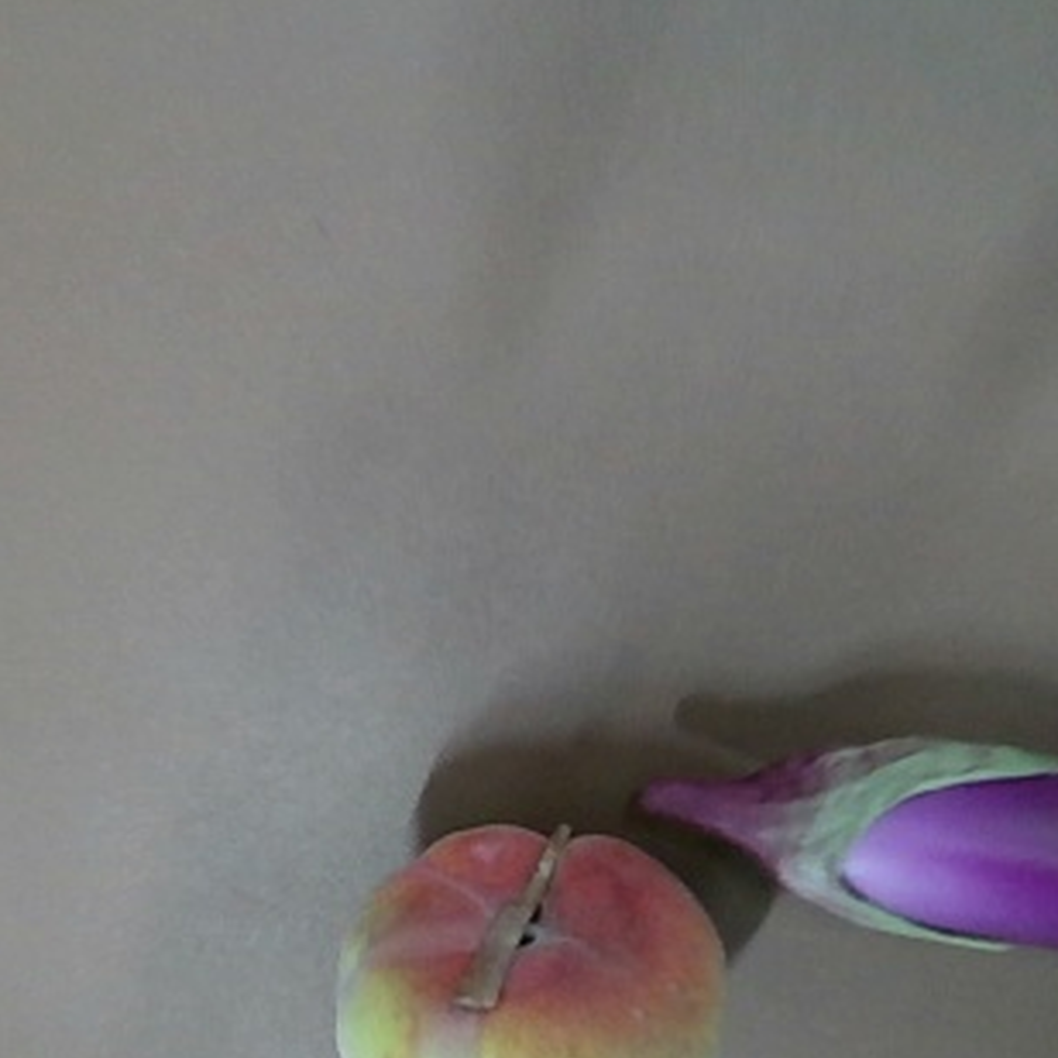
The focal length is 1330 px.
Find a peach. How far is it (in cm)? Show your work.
Position in the image: (530, 984)
Opposite edges: (337, 998), (716, 1039)
Size in the image = sqrt((716 - 337)**2 + (1039 - 998)**2) = 381 px
Real size ~ 7.1 cm
Distance = focal length * real size / size in the image = 1330 * 7.1 / 381 = 24.8 cm
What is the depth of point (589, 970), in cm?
23.6
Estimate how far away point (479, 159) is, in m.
0.237
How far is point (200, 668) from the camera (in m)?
0.295
